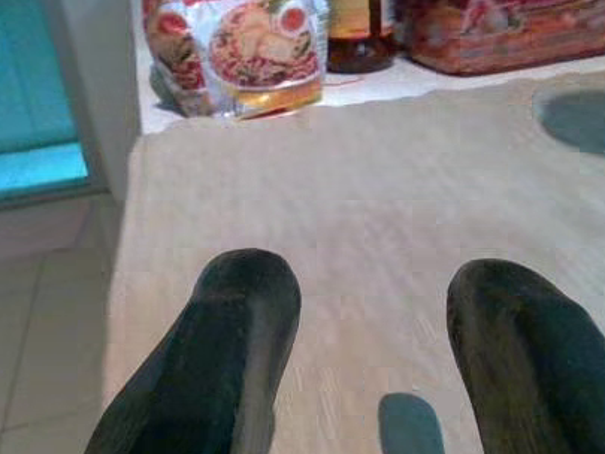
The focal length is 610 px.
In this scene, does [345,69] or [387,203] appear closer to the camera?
[387,203]

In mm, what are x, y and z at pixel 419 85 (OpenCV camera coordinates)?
(79, -95, 410)

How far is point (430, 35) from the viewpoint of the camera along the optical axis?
42.7 cm

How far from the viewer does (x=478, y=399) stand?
0.095 metres

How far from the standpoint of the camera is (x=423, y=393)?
0.158 m

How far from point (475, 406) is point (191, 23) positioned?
299mm

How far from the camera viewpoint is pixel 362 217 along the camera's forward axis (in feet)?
0.811

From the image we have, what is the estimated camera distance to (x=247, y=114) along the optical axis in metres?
0.370

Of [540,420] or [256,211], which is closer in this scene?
[540,420]

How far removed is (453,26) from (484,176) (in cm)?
17.7

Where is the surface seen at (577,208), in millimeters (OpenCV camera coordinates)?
(108, -7, 236)

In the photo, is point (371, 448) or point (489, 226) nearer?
point (371, 448)

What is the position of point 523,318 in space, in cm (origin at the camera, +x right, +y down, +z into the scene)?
(2.8, 1.2, 7.6)

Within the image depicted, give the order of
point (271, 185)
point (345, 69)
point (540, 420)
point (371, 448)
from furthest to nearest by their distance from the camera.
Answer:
point (345, 69), point (271, 185), point (371, 448), point (540, 420)

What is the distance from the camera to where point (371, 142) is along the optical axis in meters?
0.319

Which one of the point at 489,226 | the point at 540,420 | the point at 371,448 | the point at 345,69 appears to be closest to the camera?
the point at 540,420

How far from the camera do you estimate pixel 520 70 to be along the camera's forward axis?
419 millimetres

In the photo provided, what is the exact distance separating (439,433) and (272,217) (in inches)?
5.11

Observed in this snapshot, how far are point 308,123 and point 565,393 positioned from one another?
30.3cm

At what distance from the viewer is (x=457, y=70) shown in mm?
417

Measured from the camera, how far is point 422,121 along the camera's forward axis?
1.115 feet

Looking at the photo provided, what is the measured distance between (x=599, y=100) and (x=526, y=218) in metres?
0.155

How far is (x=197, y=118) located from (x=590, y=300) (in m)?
0.247
